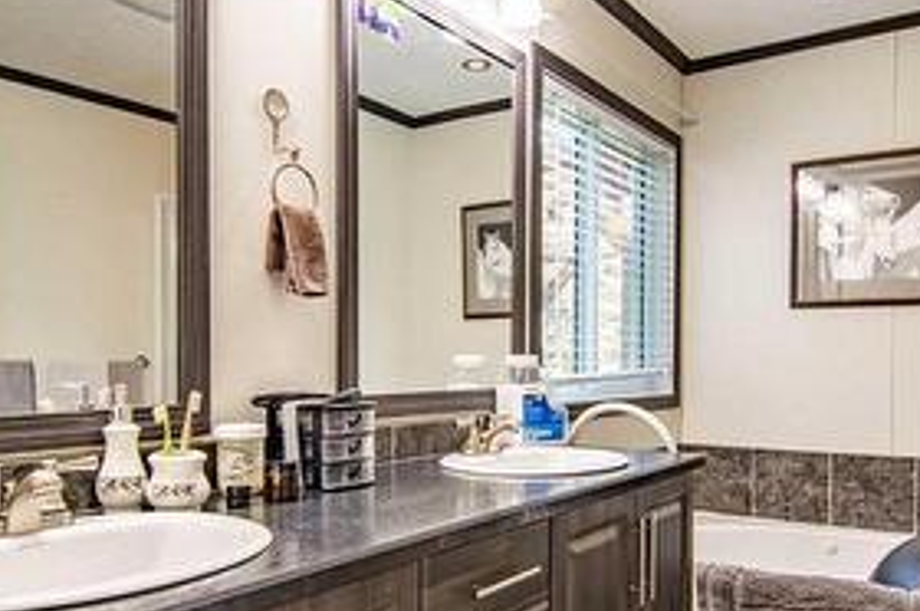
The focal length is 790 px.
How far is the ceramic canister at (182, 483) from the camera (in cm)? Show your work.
Edges: (144, 486), (211, 486)
Actual size: about 11.0 cm
Size in the image = 211 - 144 = 67 px
Distance from the camera = focal length * actual size / size in the image = 790 * 11.0 / 67 = 129.7 cm
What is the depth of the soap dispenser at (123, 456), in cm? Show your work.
Edges: (125, 384), (113, 512)
Actual size: about 20.7 cm
Size in the image = sqrt((125 - 113)^2 + (512 - 384)^2) = 129 px
Distance from the camera = focal length * actual size / size in the image = 790 * 20.7 / 129 = 126.8 cm
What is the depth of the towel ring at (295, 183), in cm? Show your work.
Edges: (295, 161), (295, 206)
Actual size: about 9.6 cm
Size in the image = 206 - 161 = 45 px
Distance from the camera = focal length * actual size / size in the image = 790 * 9.6 / 45 = 168.5 cm
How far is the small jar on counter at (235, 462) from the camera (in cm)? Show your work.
Edges: (254, 421), (254, 494)
Actual size: about 13.2 cm
Size in the image = 494 - 421 = 73 px
Distance from the camera = focal length * actual size / size in the image = 790 * 13.2 / 73 = 142.8 cm
